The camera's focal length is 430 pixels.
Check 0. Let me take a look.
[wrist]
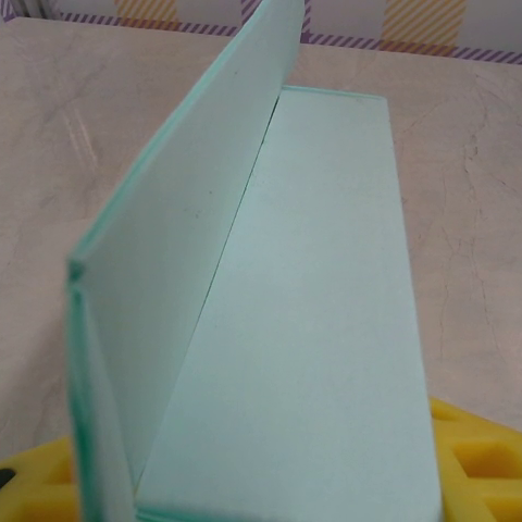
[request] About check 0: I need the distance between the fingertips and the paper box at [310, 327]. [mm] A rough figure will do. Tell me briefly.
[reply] Roughly 33mm.
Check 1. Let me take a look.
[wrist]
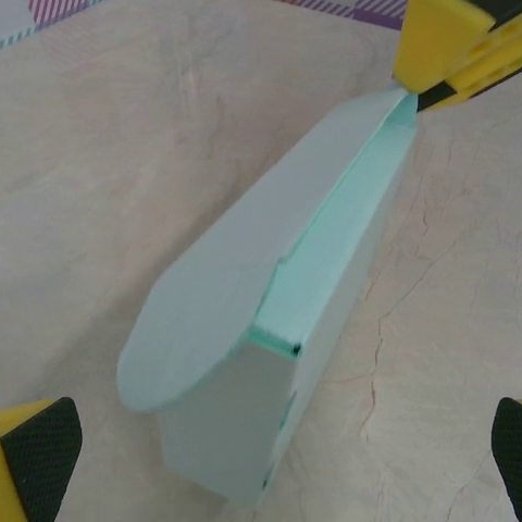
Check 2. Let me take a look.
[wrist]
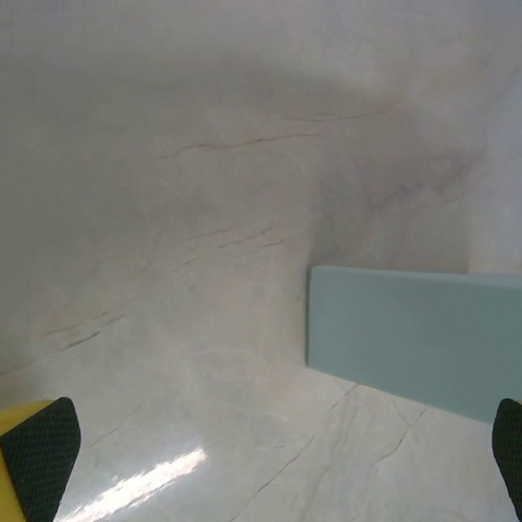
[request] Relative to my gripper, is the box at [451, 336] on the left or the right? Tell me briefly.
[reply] Easy: right.
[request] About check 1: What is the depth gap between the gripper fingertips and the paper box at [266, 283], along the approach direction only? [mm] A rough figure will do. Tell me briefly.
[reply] That'd be 9mm.
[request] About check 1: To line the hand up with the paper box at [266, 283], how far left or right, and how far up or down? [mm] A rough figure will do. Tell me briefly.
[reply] Translate 4mm to the left and 30mm up.
